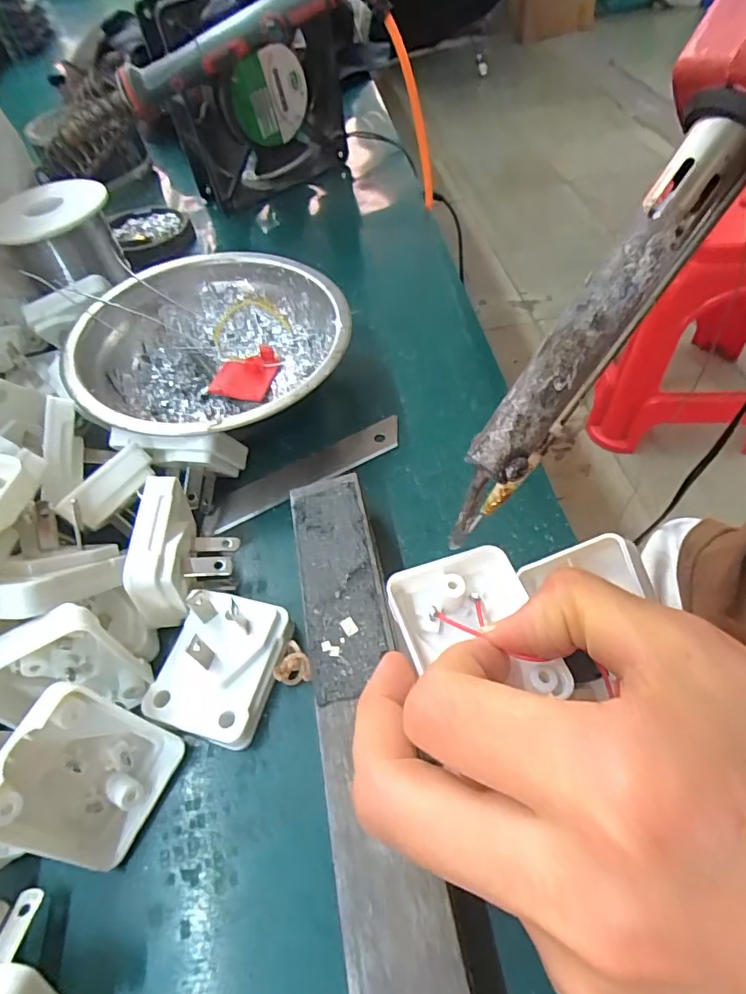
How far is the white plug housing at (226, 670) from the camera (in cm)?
18.2
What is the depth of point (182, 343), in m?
0.239
